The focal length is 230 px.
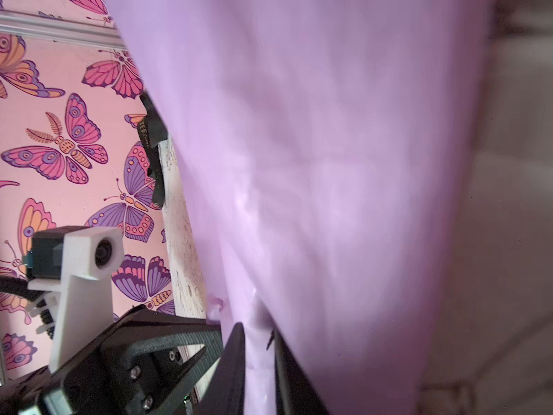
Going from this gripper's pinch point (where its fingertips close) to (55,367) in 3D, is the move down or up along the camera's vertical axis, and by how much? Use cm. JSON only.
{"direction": "down", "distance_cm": 4.2}

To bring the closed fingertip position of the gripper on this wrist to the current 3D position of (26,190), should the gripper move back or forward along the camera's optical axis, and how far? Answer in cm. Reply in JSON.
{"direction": "forward", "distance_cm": 41.4}

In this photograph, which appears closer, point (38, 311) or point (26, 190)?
point (38, 311)

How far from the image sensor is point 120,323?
171 millimetres

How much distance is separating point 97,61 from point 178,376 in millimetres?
747

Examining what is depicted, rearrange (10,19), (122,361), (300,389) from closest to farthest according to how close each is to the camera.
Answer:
1. (300,389)
2. (122,361)
3. (10,19)

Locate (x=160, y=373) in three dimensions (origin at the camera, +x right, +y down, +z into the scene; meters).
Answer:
(-0.085, 0.113, 0.166)

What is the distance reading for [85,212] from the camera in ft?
1.86

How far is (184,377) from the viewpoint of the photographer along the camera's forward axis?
0.16 metres

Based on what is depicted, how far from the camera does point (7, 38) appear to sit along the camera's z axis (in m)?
0.49

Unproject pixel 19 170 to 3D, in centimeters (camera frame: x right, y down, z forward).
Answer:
(-60.4, -8.1, 50.1)

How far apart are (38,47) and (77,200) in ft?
1.17

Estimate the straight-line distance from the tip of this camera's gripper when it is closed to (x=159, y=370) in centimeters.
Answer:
12.2

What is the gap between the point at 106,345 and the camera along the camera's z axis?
0.14 metres

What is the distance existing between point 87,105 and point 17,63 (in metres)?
0.15

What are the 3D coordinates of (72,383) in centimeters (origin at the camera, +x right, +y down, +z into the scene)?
(-11.5, 9.3, 12.5)

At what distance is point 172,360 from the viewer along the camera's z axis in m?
0.17

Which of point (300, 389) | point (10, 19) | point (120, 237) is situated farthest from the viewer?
point (10, 19)

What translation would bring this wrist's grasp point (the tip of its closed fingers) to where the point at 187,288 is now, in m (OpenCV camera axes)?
(-0.126, 0.066, 0.249)

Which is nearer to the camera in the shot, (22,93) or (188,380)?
(188,380)

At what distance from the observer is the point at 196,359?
16.3 centimetres

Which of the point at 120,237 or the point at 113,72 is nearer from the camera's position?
the point at 120,237

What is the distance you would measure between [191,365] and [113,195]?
1.953 ft

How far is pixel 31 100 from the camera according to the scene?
1.673ft

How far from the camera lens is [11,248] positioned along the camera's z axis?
498 mm

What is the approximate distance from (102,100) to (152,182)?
0.768 ft

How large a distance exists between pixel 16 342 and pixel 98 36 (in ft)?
2.38
